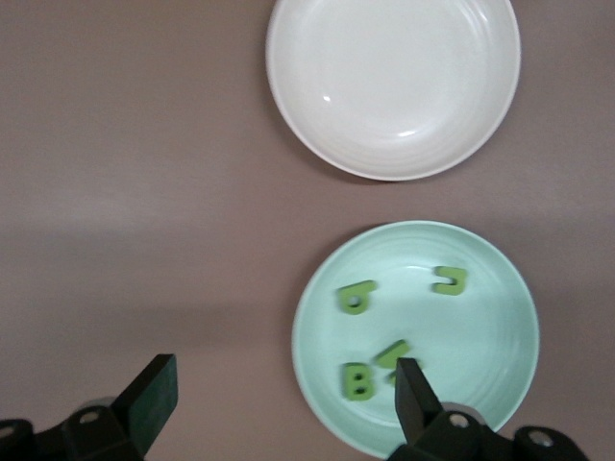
Estimate how far pixel (259, 37) lies from pixel (259, 435) in the physical scene. [cm] About 34.2 cm.
Is pixel (259, 435) more distant from the camera than 60 cm? Reply YES or NO. NO.
Depth estimate for pixel (297, 105), please. [cm] About 30.2 cm.
